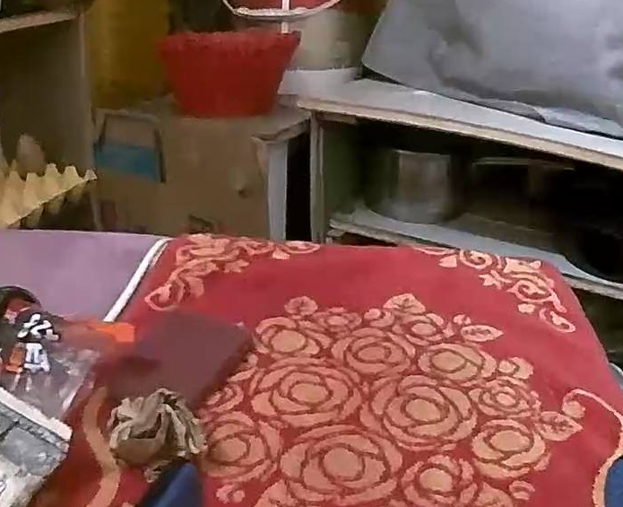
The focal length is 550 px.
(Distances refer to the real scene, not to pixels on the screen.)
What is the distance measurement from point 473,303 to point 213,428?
0.702ft

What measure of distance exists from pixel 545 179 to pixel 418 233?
0.321m

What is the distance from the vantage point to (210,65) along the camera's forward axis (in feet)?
2.573

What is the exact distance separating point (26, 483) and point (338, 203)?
72.9 cm

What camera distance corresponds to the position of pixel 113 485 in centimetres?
24.8

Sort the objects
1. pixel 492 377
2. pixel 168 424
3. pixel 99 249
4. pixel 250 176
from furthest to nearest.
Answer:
pixel 250 176 > pixel 99 249 > pixel 492 377 > pixel 168 424

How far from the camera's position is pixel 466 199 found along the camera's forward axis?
0.906m

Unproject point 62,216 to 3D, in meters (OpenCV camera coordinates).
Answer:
(-0.404, -0.065, 0.827)

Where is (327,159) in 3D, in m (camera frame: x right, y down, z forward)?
(0.023, -0.144, 0.840)

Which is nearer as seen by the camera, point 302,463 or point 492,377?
point 302,463

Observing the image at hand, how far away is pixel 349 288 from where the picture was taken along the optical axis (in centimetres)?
41.7

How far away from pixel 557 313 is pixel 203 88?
62.2 cm

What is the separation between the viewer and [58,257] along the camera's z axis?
1.481 feet

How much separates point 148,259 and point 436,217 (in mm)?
565

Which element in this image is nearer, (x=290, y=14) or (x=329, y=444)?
(x=329, y=444)

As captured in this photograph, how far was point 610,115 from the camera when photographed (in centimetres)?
67.7

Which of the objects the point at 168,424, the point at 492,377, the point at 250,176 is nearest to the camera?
the point at 168,424

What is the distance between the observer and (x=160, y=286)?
0.406 meters

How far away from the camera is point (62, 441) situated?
9.30 inches

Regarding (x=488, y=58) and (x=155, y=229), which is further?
(x=155, y=229)

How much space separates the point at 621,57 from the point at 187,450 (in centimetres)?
71.9

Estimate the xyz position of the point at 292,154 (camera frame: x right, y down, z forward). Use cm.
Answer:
(-3.0, -14.5, 80.6)

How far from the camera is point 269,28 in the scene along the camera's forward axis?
0.937 meters
